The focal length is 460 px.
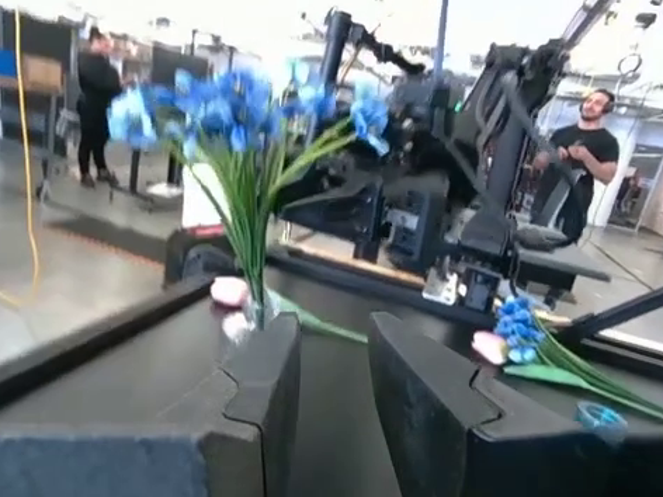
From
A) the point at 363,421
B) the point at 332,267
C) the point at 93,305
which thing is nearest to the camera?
the point at 363,421

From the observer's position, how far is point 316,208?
0.355m

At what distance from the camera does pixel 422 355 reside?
0.081 metres

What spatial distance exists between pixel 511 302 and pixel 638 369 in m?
0.226

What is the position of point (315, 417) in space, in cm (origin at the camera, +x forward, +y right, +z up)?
(41.6, -1.5, -15.5)

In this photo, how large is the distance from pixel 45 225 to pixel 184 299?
3.273 m

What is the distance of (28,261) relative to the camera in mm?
2558

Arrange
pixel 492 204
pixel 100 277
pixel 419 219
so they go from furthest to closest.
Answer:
pixel 100 277 → pixel 492 204 → pixel 419 219

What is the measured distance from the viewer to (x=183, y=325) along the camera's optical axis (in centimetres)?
52.7

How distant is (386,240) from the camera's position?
0.361 meters

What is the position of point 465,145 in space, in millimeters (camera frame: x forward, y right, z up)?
(474, 135, 105)

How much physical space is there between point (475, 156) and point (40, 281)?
8.435ft

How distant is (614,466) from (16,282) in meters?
2.823

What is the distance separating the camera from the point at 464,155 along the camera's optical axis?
467 mm

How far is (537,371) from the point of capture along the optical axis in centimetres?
59.2

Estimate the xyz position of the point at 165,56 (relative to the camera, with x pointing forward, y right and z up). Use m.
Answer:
(3.755, -1.415, 1.629)

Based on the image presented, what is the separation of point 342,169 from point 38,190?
4288 millimetres

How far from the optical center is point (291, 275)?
773 millimetres

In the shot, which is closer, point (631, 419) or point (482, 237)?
point (631, 419)

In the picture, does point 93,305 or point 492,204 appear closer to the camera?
point 492,204

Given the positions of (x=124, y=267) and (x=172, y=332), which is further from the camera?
(x=124, y=267)

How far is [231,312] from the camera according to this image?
0.586 m

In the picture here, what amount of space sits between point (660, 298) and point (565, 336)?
0.438 ft
